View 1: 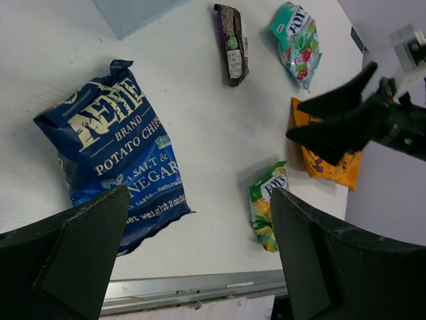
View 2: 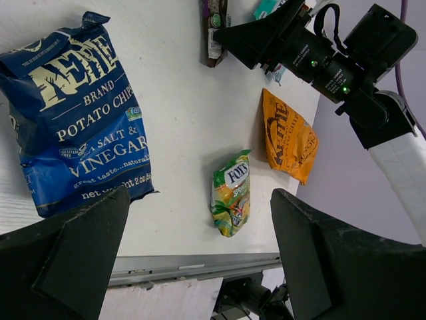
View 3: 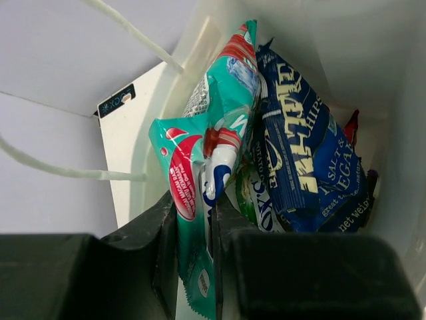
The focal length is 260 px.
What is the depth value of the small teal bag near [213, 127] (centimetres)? Approximately 12.4 cm.
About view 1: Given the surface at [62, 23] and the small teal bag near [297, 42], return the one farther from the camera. The small teal bag near [297, 42].
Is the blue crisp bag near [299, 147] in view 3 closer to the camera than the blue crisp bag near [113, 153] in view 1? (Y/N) Y.
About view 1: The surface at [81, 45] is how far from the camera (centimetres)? Approximately 27.6 cm.
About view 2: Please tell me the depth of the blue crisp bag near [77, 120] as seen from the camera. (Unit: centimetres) Approximately 21.7 cm.
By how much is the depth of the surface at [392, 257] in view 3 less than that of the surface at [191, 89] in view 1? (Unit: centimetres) 34.3 cm.
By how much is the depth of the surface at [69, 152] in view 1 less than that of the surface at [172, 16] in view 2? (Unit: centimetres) 12.8 cm.
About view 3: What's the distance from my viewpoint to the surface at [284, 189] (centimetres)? Approximately 17.7 cm.
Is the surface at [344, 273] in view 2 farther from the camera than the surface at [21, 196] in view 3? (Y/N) N.
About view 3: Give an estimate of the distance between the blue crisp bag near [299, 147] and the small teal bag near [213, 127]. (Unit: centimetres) Approximately 8.3 cm.
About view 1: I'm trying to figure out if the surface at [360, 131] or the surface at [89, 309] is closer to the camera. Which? The surface at [89, 309].
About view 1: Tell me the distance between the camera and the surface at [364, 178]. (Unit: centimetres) Approximately 80.0 cm.
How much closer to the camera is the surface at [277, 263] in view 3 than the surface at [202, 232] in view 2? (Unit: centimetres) 44.0 cm.
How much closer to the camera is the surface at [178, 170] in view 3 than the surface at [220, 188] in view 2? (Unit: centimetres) 33.2 cm.
